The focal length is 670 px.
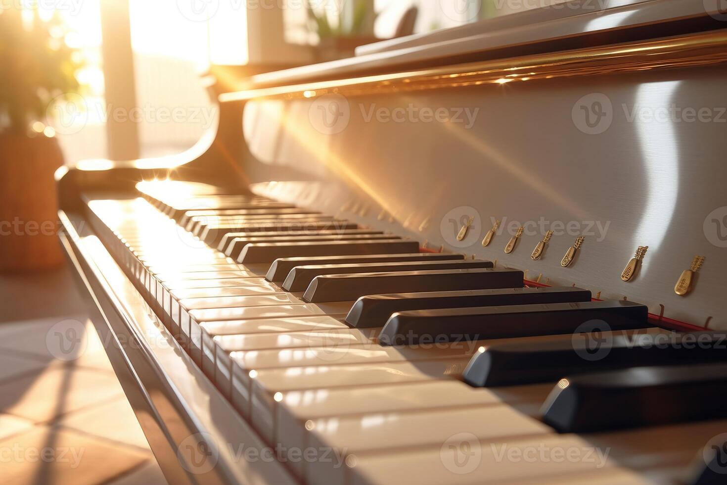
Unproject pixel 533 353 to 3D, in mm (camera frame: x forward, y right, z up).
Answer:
(548, 140, -91)

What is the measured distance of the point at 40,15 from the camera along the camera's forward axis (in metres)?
4.55

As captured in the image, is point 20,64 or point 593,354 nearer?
point 593,354

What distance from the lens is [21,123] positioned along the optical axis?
4500 mm

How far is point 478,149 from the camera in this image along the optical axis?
3.73 feet

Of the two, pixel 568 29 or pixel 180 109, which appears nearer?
pixel 568 29

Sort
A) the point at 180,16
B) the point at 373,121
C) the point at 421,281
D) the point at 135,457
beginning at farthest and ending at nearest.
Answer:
the point at 180,16 > the point at 135,457 > the point at 373,121 > the point at 421,281

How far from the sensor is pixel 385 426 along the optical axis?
1.51 feet

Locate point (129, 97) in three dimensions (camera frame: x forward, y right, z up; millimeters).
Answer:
(5570, -1952, 1206)

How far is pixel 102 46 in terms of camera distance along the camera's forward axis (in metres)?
5.39

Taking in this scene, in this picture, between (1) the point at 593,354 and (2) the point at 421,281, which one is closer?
(1) the point at 593,354

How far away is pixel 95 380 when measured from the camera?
2684 mm

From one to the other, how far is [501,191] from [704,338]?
1.69 feet

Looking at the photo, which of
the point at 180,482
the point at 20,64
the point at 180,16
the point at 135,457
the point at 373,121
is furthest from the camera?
the point at 180,16

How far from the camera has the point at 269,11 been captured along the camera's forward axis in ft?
20.3

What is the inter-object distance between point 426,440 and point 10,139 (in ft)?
15.2

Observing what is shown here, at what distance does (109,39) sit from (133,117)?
640 millimetres

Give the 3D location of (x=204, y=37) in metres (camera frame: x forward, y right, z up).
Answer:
(5.84, -1.39, 1.79)

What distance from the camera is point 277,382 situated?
55 centimetres

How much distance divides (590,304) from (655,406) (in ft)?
0.89

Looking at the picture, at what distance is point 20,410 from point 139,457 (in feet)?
2.05

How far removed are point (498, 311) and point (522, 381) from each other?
0.16 metres

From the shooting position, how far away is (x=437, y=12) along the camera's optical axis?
15.7 ft
